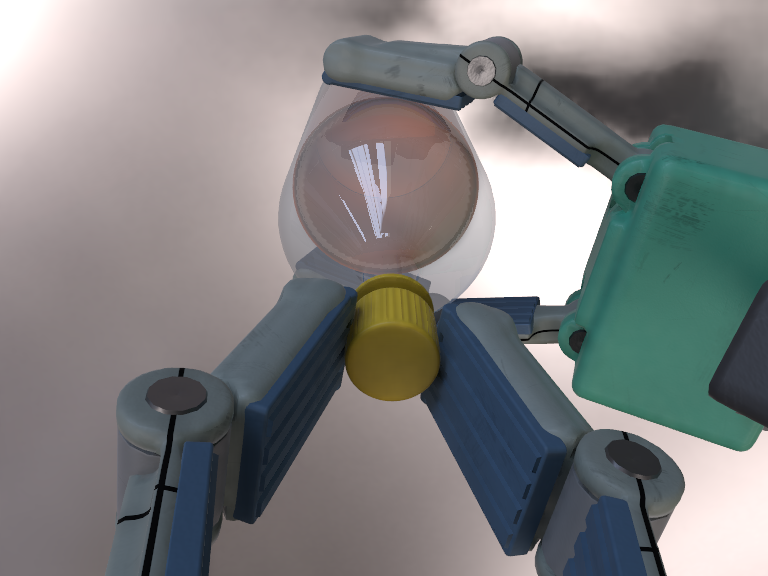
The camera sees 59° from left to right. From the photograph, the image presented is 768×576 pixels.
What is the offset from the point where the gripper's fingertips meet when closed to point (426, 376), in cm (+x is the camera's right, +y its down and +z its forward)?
(0.7, 0.1, 0.0)

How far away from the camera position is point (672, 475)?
94mm

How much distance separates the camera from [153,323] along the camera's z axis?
35.3cm

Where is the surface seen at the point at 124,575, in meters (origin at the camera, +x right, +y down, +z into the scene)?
(-0.027, 0.030, 0.072)

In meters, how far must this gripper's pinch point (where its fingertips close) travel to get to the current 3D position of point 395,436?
0.272

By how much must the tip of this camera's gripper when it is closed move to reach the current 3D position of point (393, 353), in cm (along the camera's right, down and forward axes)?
(0.0, -0.3, -0.3)

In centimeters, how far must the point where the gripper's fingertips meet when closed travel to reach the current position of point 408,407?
25.9

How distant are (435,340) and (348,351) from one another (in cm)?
1.6

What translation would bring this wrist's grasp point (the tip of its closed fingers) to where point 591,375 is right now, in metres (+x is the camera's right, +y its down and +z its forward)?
(0.056, 0.009, 0.061)

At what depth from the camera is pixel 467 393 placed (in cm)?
11.8

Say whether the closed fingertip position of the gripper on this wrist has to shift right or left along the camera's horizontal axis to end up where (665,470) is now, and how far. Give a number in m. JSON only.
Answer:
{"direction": "right", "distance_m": 0.038}

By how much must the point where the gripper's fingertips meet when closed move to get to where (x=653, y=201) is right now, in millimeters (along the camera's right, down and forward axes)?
(64, -36, 39)

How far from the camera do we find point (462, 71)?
0.595 ft

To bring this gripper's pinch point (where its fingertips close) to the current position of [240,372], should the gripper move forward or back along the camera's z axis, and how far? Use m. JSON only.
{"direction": "back", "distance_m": 0.029}

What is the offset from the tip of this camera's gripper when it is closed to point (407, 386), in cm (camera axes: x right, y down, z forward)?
(0.3, 0.3, 0.1)

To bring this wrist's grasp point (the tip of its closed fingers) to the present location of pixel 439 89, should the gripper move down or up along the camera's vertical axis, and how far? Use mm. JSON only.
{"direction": "up", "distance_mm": 69}

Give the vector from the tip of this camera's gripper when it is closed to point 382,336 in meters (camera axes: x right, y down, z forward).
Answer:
(-0.002, -0.006, -0.004)

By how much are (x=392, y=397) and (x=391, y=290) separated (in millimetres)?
20

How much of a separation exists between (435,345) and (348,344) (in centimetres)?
1.6

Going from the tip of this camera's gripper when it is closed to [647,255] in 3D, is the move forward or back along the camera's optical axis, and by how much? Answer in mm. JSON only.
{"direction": "forward", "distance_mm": 44}
